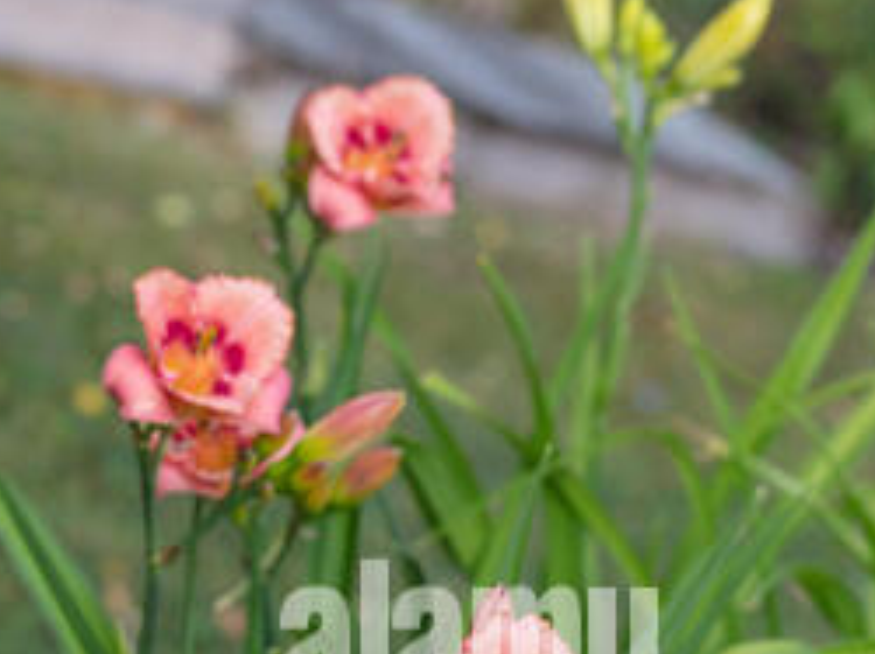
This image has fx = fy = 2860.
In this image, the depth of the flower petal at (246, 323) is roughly 113.3cm.
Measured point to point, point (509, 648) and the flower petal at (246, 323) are 22.0cm apart.
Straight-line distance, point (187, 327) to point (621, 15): 36.2cm.
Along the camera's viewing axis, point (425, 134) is 126.0cm out.
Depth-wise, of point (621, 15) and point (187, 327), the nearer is point (187, 327).
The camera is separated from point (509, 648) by 98.8cm.
